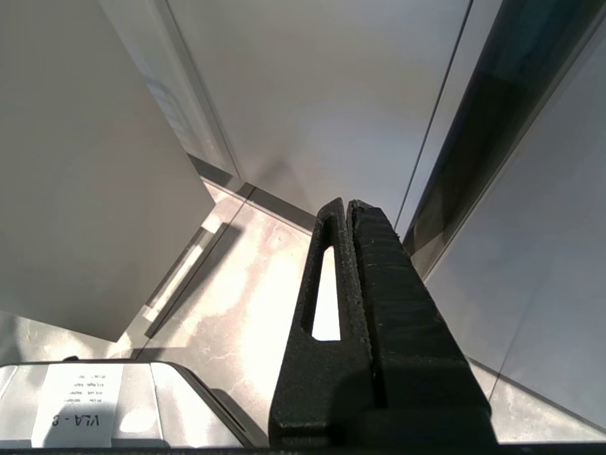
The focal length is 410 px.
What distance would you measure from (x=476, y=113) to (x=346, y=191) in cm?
24.5

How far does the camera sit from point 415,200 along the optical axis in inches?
20.52

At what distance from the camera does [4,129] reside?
0.367 meters

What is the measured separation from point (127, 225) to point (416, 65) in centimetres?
43.3

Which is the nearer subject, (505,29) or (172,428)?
(505,29)

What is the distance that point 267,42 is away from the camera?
410 mm

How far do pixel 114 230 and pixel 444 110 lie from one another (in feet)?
1.441

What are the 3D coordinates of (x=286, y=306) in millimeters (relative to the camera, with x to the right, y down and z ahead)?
(-35, 153, 789)

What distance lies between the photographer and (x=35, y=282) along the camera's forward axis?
1.540ft

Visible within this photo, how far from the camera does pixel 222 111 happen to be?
23.11 inches

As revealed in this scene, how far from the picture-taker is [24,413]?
0.494m

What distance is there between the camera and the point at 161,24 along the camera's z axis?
0.489 metres

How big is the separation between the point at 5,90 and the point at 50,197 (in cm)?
12.1

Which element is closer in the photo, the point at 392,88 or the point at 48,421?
the point at 392,88

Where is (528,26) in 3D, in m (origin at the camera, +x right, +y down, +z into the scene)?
(0.156, -0.140, 0.276)

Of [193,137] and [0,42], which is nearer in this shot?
[0,42]

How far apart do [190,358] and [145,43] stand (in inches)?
21.20

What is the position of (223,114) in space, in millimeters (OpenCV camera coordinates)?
(-119, -165, 594)

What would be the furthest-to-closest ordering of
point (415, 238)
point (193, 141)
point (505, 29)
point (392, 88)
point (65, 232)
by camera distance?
point (193, 141) > point (415, 238) > point (65, 232) > point (392, 88) > point (505, 29)

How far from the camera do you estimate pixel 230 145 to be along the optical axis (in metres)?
0.670

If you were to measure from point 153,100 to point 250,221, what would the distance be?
38.3 cm

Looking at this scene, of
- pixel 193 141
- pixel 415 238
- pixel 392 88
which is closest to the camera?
pixel 392 88

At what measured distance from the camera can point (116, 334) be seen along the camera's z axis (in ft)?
2.173
